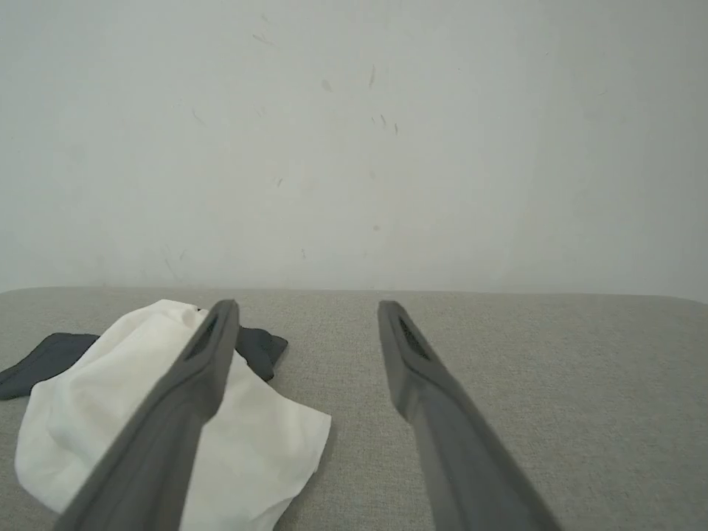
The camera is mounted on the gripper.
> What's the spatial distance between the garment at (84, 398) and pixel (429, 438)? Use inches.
Approx. 8.1 in
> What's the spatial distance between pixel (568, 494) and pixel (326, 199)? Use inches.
Approx. 18.4 in
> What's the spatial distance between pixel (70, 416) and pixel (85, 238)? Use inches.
Approx. 23.6 in
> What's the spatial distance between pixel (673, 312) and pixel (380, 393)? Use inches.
Approx. 15.5 in
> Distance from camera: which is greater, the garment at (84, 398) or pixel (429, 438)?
The garment at (84, 398)
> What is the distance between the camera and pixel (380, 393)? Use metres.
Approx. 0.311 m
